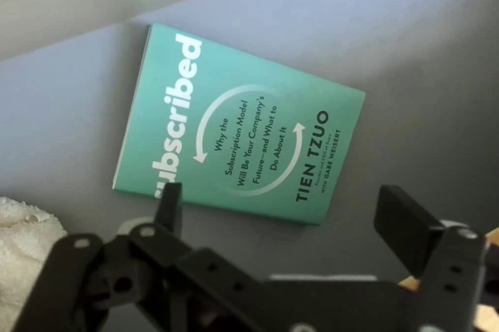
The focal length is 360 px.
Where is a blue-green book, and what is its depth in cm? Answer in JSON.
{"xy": [238, 126], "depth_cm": 36.5}
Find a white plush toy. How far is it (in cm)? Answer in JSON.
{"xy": [2, 253], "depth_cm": 28.2}
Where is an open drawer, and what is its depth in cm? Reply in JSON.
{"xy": [41, 126], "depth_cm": 33.2}
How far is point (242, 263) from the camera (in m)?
0.436
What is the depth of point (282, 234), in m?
0.444
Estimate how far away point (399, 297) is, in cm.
8.9
